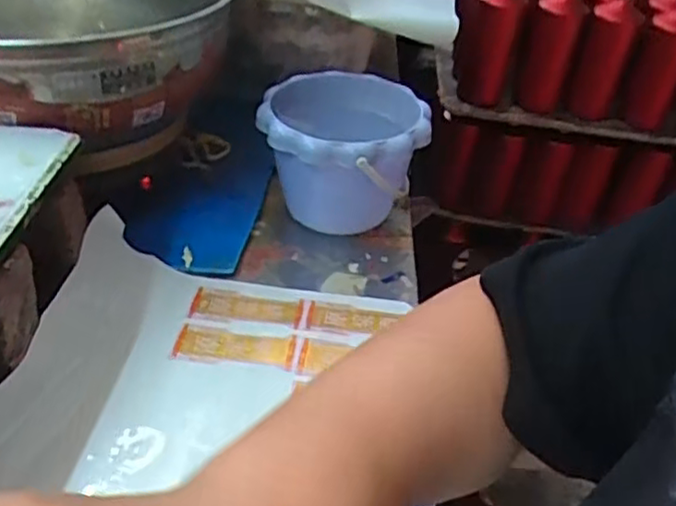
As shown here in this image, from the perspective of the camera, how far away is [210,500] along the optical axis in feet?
0.644

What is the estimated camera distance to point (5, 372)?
0.421 meters

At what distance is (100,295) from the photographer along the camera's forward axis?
516 millimetres

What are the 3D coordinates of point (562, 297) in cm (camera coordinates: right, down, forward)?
(10.1, 2.0, 30.9)

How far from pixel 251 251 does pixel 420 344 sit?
0.344 m

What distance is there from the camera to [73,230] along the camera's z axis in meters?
0.481

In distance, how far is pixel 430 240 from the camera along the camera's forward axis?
1.311 m

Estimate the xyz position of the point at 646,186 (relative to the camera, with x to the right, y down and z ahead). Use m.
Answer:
(0.557, -0.121, 1.245)

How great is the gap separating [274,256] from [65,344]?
20.3 centimetres

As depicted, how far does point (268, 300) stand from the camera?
1.874ft

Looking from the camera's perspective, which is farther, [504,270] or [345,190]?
[345,190]

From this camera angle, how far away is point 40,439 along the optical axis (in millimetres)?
442

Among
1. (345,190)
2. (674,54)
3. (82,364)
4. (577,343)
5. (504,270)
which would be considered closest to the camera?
(577,343)

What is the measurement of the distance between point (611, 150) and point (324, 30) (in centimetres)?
77.6

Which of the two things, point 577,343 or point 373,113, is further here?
point 373,113

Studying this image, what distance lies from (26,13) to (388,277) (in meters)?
0.403

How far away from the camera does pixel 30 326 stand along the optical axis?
0.434 meters

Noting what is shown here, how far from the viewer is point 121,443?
447mm

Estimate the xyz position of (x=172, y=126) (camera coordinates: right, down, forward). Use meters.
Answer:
(-0.143, -0.109, 0.596)

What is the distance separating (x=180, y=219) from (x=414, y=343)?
0.378m

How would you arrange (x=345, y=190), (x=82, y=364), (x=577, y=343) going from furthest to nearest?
(x=345, y=190), (x=82, y=364), (x=577, y=343)

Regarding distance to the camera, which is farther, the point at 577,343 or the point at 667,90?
the point at 667,90

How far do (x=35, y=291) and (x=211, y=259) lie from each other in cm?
17.3
